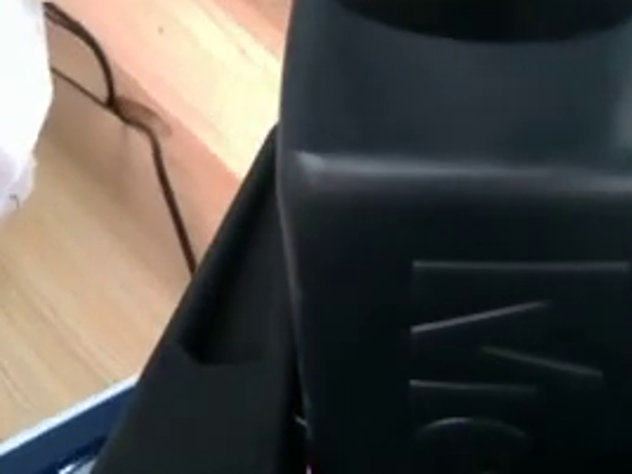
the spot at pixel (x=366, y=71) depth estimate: 6.2 cm
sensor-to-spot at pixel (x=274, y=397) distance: 7.9 cm
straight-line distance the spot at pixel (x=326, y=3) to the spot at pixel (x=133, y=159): 45.8 cm
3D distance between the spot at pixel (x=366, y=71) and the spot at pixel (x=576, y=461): 4.4 cm
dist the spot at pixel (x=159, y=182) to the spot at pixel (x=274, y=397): 43.9 cm
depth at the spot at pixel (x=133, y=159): 51.1 cm
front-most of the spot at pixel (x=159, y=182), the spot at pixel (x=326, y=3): the spot at pixel (x=326, y=3)
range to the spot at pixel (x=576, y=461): 7.6 cm
